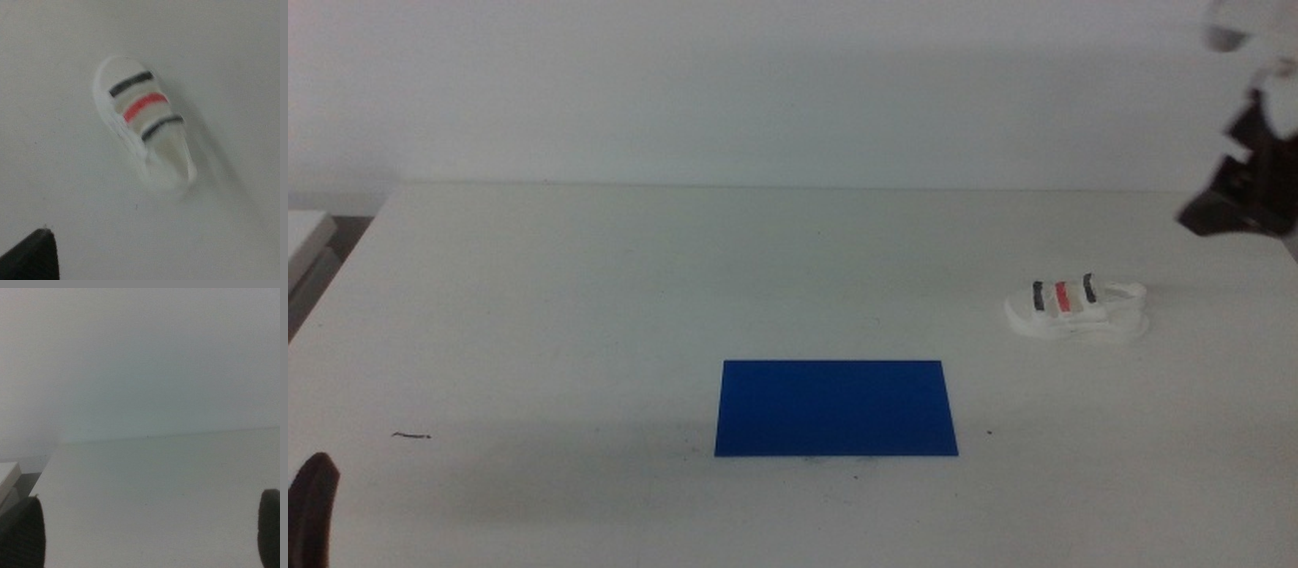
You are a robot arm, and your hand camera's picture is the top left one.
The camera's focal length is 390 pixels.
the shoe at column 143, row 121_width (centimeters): 5
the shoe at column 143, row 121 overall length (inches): 5
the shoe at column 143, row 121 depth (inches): 12
